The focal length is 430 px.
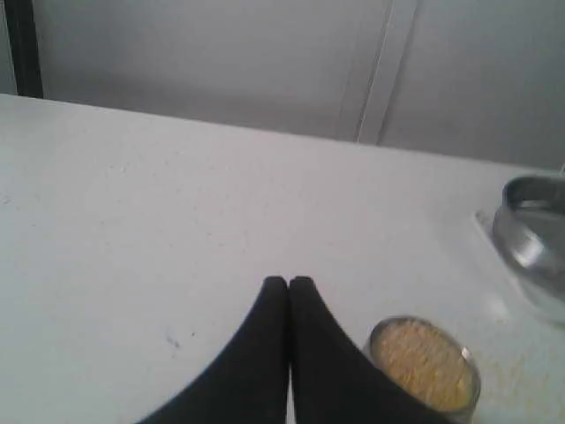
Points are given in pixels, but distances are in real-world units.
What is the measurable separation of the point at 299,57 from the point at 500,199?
585 millimetres

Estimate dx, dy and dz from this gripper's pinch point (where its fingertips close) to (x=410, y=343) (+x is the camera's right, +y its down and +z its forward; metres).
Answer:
(0.079, 0.061, 0.151)

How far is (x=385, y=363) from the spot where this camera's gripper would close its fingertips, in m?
0.17

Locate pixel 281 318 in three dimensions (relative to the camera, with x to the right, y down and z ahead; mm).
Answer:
(0, 26, 92)

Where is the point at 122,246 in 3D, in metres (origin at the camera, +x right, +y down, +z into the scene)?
(-0.152, 0.052, 0.418)

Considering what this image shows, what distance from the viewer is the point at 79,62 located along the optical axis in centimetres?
102.4

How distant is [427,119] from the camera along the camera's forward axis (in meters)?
1.13

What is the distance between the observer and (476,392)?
25.1 centimetres

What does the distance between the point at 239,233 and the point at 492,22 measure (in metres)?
0.88

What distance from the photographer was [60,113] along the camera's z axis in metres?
0.67

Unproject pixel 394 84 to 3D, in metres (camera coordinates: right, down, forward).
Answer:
(0.283, -0.270, 1.090)

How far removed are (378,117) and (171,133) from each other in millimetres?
626

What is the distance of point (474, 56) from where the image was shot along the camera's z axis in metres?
1.06

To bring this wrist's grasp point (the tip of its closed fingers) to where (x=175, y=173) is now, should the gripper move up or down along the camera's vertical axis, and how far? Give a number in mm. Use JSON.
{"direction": "up", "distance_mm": 56}

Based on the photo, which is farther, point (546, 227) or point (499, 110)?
point (499, 110)

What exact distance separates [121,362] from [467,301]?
320 mm

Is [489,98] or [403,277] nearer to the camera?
[403,277]

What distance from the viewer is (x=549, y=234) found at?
0.55m

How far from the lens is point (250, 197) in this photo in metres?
0.54

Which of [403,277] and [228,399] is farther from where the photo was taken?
[403,277]

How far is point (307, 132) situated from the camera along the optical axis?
3.701 ft

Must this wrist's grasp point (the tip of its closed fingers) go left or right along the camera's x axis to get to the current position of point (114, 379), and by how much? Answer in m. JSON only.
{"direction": "left", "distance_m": 0.113}

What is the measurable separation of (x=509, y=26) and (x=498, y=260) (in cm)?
75.9

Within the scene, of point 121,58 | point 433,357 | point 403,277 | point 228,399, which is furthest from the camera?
point 121,58

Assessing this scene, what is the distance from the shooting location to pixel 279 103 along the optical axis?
3.578 ft

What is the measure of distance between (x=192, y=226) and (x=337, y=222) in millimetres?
171

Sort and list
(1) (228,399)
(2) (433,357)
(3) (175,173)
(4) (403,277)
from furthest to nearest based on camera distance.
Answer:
1. (3) (175,173)
2. (4) (403,277)
3. (2) (433,357)
4. (1) (228,399)
